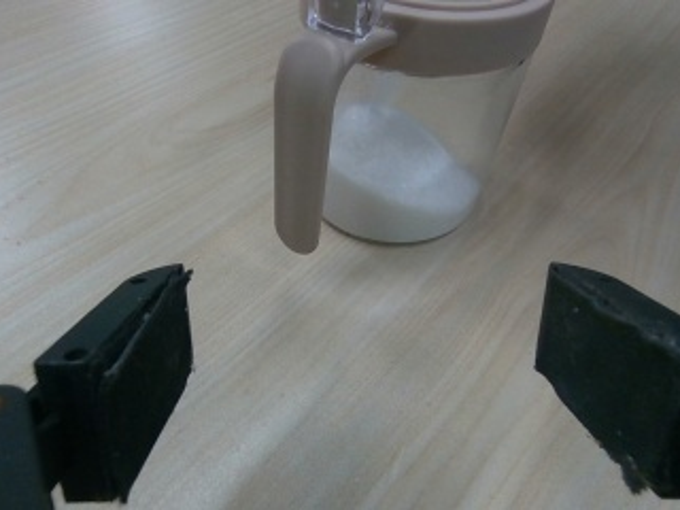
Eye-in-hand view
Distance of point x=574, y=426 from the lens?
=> 5.9 inches
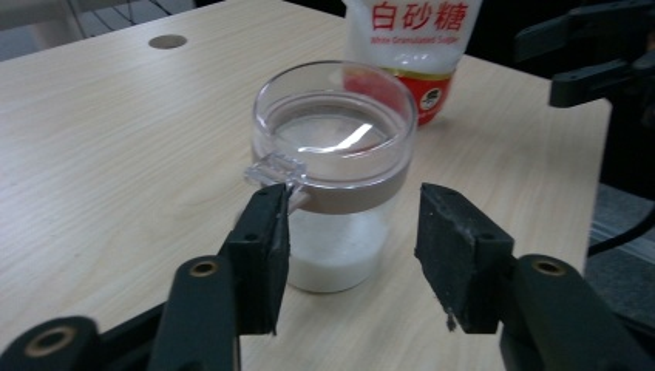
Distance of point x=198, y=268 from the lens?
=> 2.8 inches
